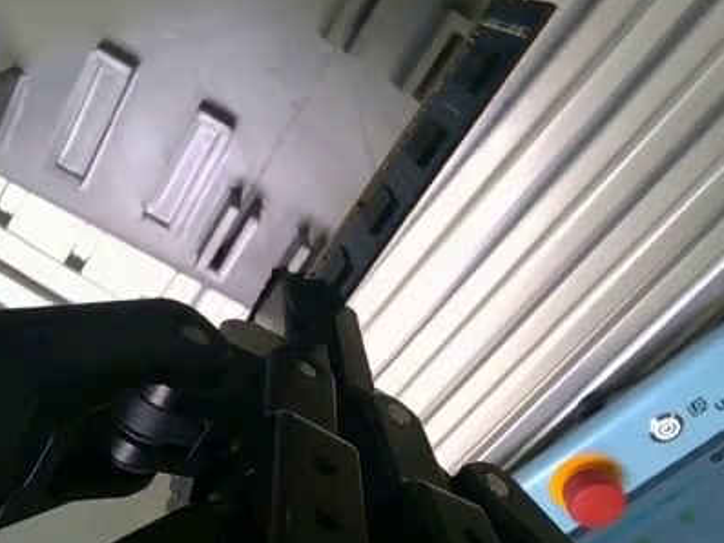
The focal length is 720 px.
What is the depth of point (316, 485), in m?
0.087
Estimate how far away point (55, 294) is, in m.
0.359
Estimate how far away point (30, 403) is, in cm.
8.2
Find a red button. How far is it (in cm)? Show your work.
Position in the image: (591, 494)
Endpoints: (578, 470), (608, 525)
Span in the image = sqrt((608 - 578)^2 + (525 - 470)^2) = 63 px
Physical span ≈ 3.1 cm
Distance from the camera = focal length * physical span / span in the image = 720 * 3.1 / 63 = 35.4 cm
